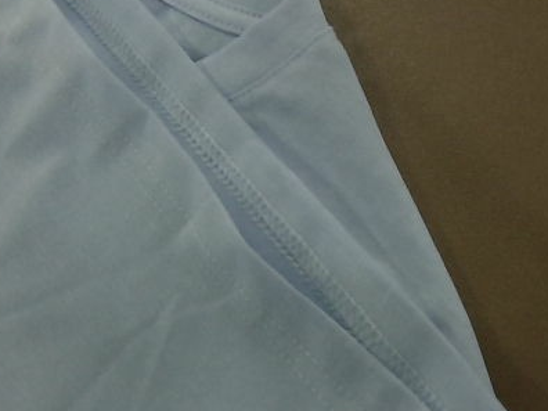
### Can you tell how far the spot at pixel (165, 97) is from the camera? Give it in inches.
8.5

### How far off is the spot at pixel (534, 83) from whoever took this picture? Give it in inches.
7.6

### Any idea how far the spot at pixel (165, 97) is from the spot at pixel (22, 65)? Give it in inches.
2.3

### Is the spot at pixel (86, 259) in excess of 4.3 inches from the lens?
yes

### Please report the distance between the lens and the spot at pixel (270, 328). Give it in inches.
7.6

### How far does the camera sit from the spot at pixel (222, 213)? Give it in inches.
7.9

